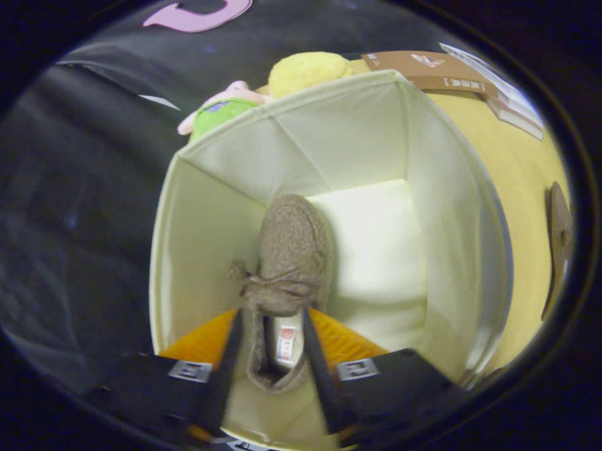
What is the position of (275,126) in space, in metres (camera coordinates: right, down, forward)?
(-0.018, -0.092, 0.148)

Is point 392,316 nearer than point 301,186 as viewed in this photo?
Yes

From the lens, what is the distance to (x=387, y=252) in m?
0.204

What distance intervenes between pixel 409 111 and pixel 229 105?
0.327 m

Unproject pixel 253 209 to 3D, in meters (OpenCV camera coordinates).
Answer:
(-0.060, -0.024, 0.257)

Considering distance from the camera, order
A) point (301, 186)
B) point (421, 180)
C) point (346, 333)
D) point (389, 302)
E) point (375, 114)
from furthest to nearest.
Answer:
point (301, 186) > point (389, 302) > point (421, 180) > point (375, 114) > point (346, 333)

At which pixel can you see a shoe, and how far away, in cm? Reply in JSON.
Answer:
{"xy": [290, 251], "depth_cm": 18.7}

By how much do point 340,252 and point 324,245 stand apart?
0.168 feet

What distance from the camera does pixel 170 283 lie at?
0.139 m

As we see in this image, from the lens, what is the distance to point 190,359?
0.219ft

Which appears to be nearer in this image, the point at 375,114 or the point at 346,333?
the point at 346,333

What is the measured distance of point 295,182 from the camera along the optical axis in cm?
23.3

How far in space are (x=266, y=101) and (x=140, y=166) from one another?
0.504 meters

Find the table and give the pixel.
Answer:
(516,188)

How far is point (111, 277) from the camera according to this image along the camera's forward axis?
0.359m

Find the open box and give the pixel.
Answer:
(434, 206)

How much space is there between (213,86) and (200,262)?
0.784 m

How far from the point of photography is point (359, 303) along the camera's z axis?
200 millimetres

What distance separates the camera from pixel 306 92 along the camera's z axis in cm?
11.2

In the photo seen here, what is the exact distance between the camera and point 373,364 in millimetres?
64
